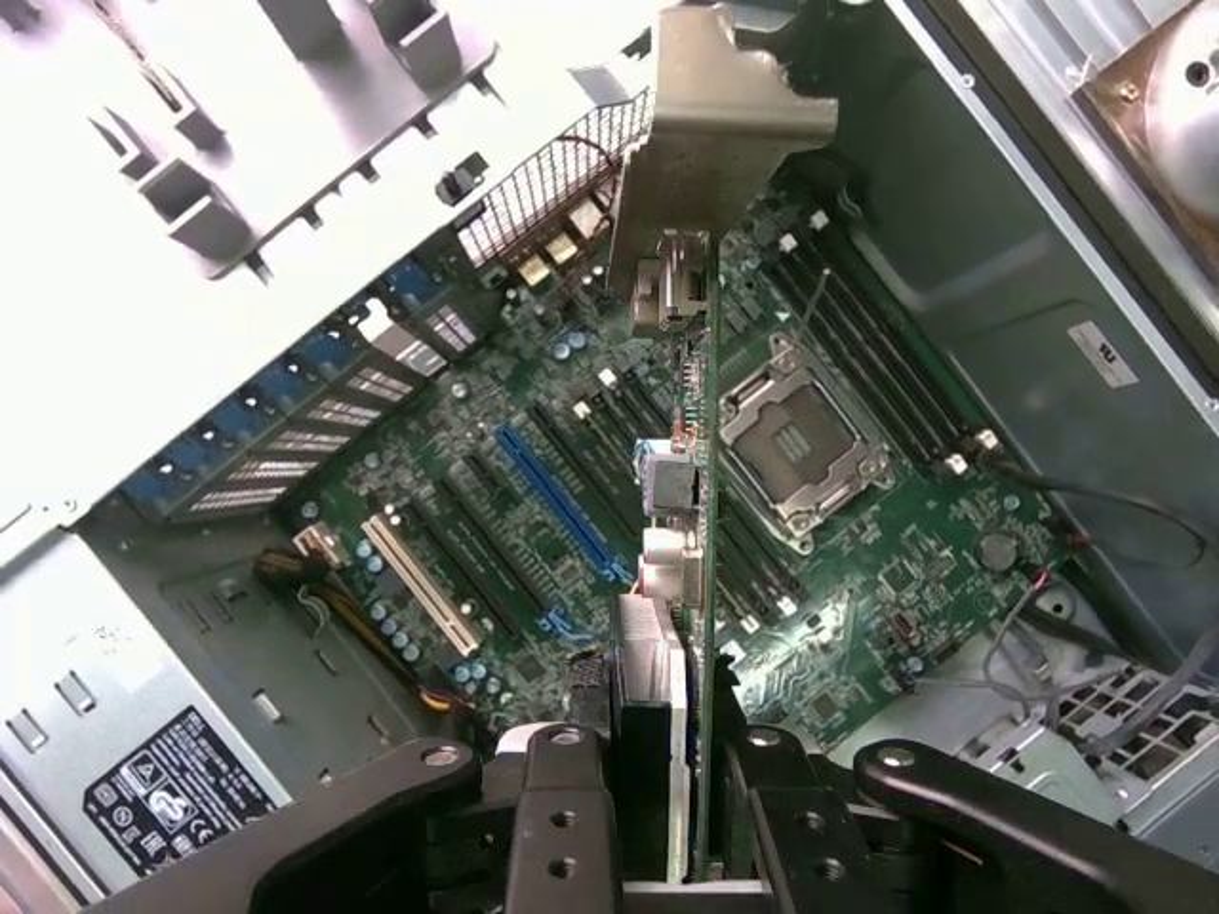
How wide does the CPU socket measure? 2.9 inches
